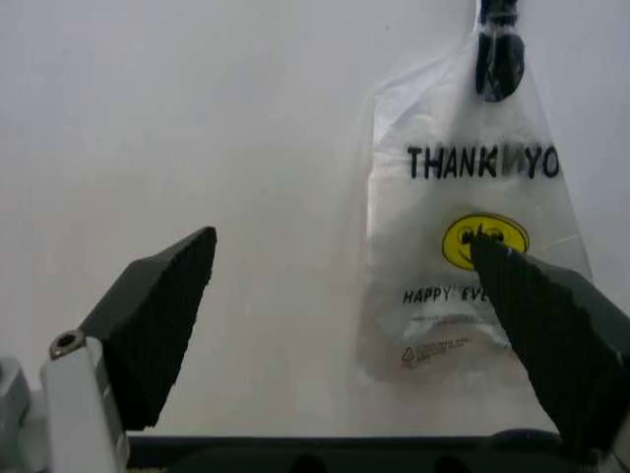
Please report the distance between the lens and pixel (479, 144).
(a) 89 centimeters
(b) 9 centimeters
(c) 41 centimeters
(d) 19 centimeters
(c) 41 centimeters

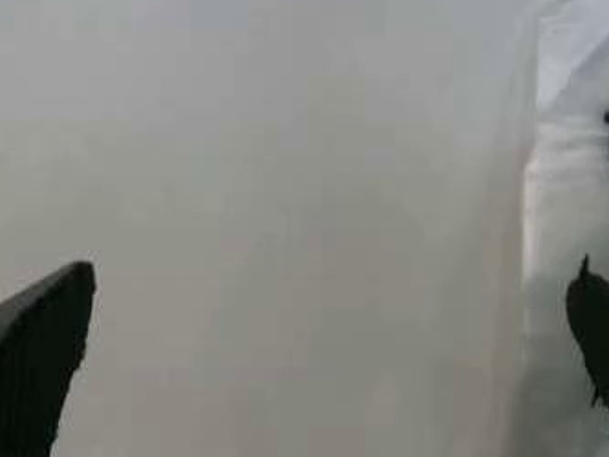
Please report the distance between the lens and pixel (410, 452).
(a) 50 centimeters
(b) 104 centimeters
(a) 50 centimeters

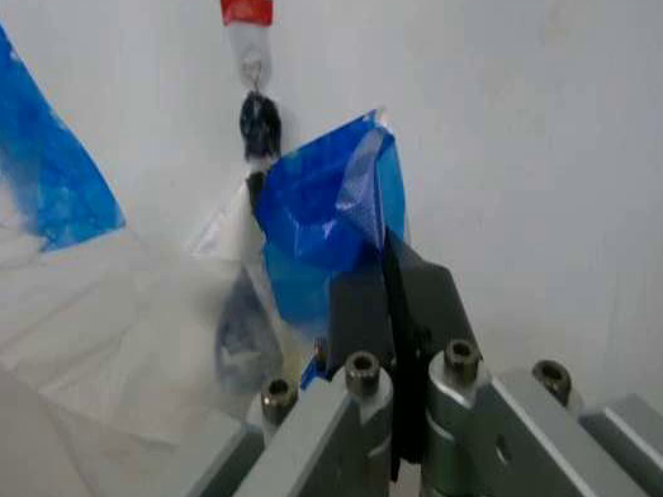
Please report the distance between the lens and pixel (315, 55).
(a) 28 centimeters
(b) 45 centimeters
(b) 45 centimeters

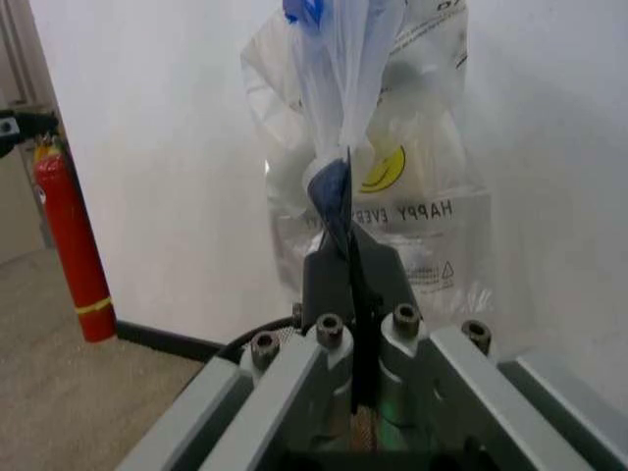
Please report the distance between the lens and pixel (609, 48).
(a) 18 centimeters
(b) 26 centimeters
(c) 37 centimeters
(c) 37 centimeters

